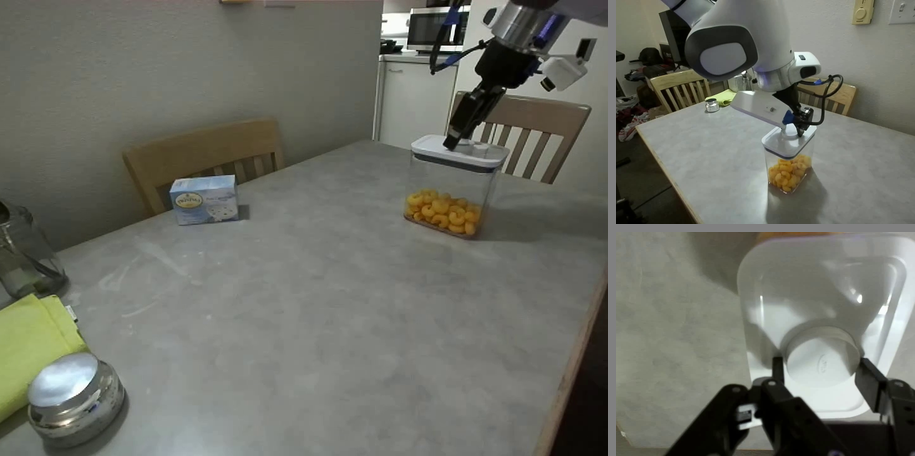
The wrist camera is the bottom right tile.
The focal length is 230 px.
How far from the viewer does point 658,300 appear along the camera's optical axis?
330 mm

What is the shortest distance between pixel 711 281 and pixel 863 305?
0.22 m

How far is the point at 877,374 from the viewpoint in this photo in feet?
0.44

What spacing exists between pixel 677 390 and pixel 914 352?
0.44 meters

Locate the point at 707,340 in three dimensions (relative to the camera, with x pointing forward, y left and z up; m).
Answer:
(0.372, 0.092, 0.006)

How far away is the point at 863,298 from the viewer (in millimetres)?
136

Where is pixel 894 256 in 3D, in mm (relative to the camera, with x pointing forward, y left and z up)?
(119, -70, 47)

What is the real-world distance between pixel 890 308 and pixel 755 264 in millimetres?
86

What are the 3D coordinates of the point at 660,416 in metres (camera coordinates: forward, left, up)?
(0.517, 0.230, -0.159)

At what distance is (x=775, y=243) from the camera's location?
0.396 ft

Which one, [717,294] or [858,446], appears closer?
[858,446]

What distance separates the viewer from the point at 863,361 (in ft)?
0.50

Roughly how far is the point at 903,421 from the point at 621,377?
476 mm

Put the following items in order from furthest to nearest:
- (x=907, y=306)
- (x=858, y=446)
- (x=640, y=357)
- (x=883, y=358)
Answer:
(x=640, y=357), (x=883, y=358), (x=907, y=306), (x=858, y=446)

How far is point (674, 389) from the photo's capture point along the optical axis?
45.5 centimetres

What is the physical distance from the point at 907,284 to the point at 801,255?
6.4 centimetres

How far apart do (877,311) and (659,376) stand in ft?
1.32

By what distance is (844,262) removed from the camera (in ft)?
0.41

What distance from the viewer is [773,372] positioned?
139 millimetres

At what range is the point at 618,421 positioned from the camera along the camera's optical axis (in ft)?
1.76

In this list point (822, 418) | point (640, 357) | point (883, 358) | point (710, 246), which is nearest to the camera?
point (883, 358)

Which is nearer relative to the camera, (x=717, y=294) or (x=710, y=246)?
(x=710, y=246)

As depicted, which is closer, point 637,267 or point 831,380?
point 831,380
